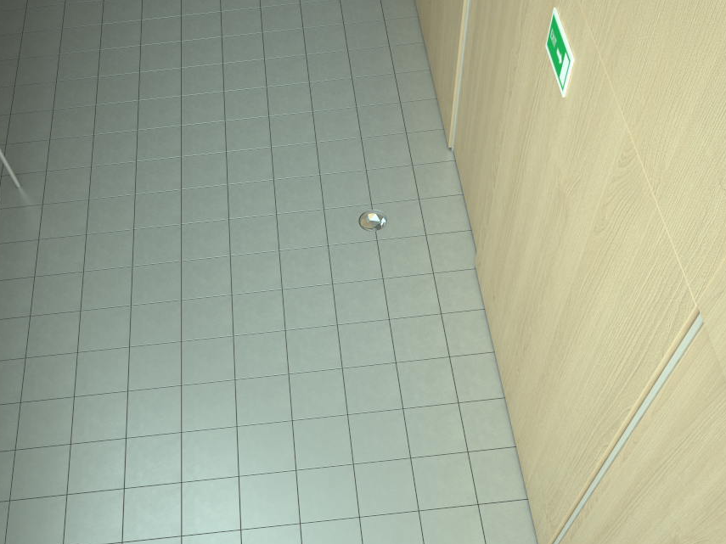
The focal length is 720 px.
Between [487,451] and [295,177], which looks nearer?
[487,451]

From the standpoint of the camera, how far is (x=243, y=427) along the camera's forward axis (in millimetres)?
4078

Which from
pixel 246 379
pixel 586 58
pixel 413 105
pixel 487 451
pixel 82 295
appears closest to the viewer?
pixel 586 58

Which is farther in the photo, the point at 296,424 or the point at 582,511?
the point at 296,424

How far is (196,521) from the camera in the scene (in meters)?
3.69

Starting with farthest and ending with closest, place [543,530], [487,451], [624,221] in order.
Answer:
1. [487,451]
2. [543,530]
3. [624,221]

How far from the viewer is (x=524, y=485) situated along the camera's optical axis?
150 inches

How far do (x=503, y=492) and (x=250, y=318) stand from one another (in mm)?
1895

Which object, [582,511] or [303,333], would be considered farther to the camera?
[303,333]

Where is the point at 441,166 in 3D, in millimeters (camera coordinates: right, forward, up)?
(537, 5414, 686)

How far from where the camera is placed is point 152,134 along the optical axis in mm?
5715

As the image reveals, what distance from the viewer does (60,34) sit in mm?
6514

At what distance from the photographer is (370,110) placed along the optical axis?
19.1 ft

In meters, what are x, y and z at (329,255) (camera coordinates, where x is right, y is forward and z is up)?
(-0.22, 4.92, 0.10)

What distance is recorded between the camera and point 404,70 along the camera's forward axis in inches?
240

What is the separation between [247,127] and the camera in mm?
5731

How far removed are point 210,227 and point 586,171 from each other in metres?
2.93

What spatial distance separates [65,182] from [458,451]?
3.41 meters

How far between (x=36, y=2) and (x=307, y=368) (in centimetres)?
439

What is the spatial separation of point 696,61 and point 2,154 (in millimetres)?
4543

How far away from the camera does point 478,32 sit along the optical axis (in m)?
4.56

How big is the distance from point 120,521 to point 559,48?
3.02 meters

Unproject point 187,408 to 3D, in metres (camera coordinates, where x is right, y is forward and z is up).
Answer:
(-1.03, 4.17, -0.78)
